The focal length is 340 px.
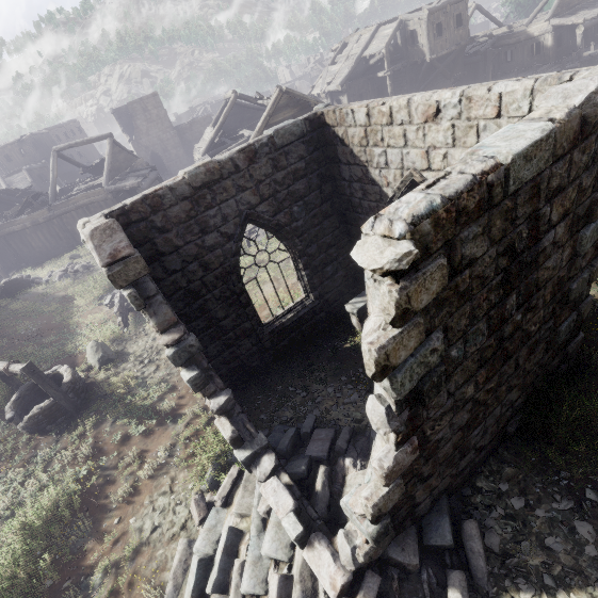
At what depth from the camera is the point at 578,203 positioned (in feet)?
13.7

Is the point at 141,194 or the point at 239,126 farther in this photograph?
the point at 239,126

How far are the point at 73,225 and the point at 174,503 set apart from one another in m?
25.6

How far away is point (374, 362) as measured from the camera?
113 inches

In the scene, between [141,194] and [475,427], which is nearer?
[475,427]

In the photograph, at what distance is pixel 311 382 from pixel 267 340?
1.67 metres

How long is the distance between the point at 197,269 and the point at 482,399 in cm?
594

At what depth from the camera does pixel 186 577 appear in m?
5.54

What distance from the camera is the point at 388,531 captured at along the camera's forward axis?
412 centimetres

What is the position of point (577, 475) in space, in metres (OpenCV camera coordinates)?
(4.12, 2.63, 5.03)

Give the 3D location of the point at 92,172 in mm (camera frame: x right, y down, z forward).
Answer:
(-18760, -11461, 31017)

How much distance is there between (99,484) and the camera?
25.0ft

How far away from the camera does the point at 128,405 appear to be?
9621mm

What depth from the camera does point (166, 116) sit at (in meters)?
45.3

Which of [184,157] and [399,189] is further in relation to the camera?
[184,157]

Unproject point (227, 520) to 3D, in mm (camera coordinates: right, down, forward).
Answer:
(-1243, 3851, 5800)

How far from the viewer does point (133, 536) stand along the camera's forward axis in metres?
6.39

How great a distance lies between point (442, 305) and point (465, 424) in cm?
233

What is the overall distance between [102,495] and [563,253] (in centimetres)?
961

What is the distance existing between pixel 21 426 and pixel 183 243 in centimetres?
717

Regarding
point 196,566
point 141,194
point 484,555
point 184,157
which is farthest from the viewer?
point 184,157

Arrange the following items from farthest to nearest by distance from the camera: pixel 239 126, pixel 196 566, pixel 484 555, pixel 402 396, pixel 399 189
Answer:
pixel 239 126 → pixel 399 189 → pixel 196 566 → pixel 484 555 → pixel 402 396

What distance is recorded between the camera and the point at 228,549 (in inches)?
205
